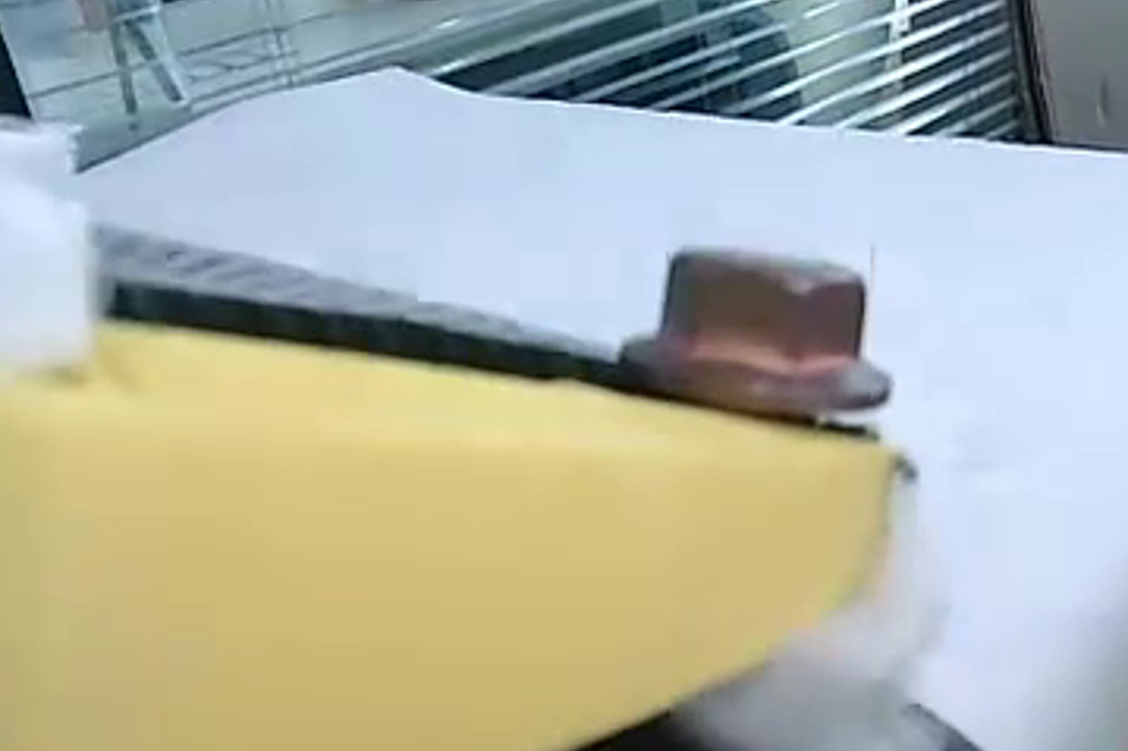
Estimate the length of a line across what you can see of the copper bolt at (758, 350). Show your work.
Real size ≈ 1.2 cm
Edges: (751, 409), (769, 259)
Size in pixels = sqrt((769 - 751)^2 + (409 - 259)^2) = 151 px
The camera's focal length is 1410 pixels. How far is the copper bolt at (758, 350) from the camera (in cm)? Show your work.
Depth = focal length * real size / size in pixels = 1410 * 1.2 / 151 = 11.2 cm
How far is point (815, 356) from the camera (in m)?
0.113
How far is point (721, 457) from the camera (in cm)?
9.9
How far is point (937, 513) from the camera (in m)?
0.289
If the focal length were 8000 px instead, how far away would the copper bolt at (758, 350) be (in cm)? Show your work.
Depth = focal length * real size / size in pixels = 8000 * 1.2 / 151 = 63.6 cm
